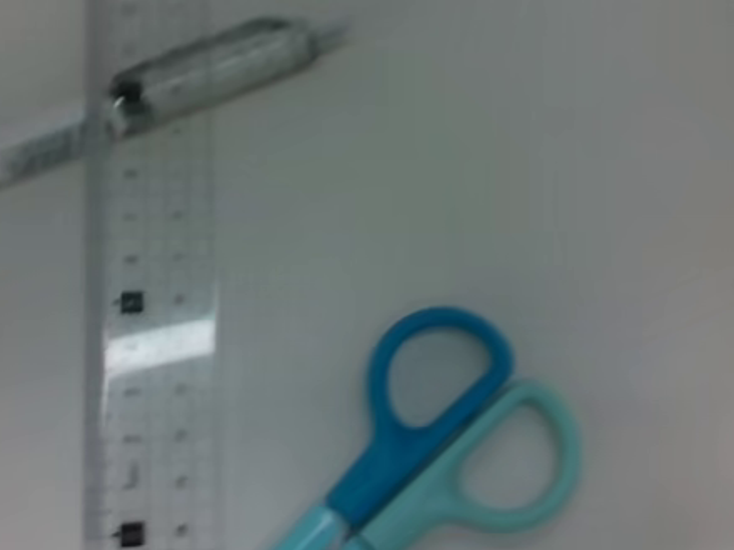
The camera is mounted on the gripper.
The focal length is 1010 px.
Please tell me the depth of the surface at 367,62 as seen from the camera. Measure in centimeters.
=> 25 centimeters
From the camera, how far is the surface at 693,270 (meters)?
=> 0.25 meters
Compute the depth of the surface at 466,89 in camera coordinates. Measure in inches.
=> 10 inches
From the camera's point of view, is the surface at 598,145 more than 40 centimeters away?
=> No
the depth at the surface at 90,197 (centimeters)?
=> 23 centimeters
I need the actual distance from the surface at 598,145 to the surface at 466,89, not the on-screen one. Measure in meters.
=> 0.04 meters
